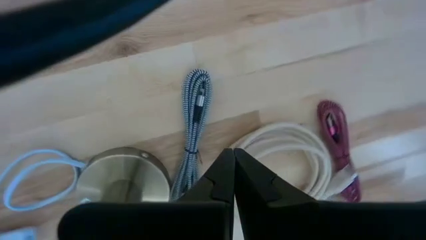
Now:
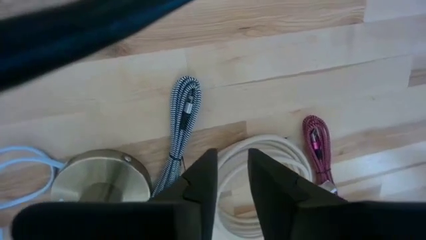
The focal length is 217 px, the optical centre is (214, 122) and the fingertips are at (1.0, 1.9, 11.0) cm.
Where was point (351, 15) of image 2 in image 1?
out of view
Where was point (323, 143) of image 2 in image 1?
[340, 128]
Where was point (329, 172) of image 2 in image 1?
[348, 157]
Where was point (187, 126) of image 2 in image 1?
[201, 119]
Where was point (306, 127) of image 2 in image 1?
[321, 112]
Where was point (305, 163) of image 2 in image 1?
[323, 149]
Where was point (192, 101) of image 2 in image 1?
[204, 94]
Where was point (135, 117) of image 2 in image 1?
[149, 114]
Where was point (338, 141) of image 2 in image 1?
[355, 124]
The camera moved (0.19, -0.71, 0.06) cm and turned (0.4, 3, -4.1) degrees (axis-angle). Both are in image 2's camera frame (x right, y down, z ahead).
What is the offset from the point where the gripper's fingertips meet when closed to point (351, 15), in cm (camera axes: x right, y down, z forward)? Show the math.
Same point in image 1: out of view, so can't triangulate
Depth by eye ~ 23.1 cm
Right of the camera ~ 14.9 cm
Down from the camera ~ -11.6 cm
From the fingertips = (right, down, depth) - fingertips = (14.9, -11.6, 23.1) - (1.0, 1.9, 11.0) = (13.9, -13.5, 12.1) cm
Between the fingers? no
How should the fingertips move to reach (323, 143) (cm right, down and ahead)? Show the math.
Same point in image 1: (340, 128)
Lens distortion: small
Without the rotation = (340, 128) rotated by (-0.4, -3, 4.1) degrees = (325, 138)
Parallax in y = 138 - 143 = -5 px, too small to triangulate
Depth by eye ~ 26.3 cm
Right of the camera ~ 13.4 cm
Down from the camera ~ 2.6 cm
From the fingertips = (right, down, depth) - fingertips = (13.4, 2.6, 26.3) - (1.0, 1.9, 11.0) = (12.4, 0.7, 15.3) cm
Between the fingers? no
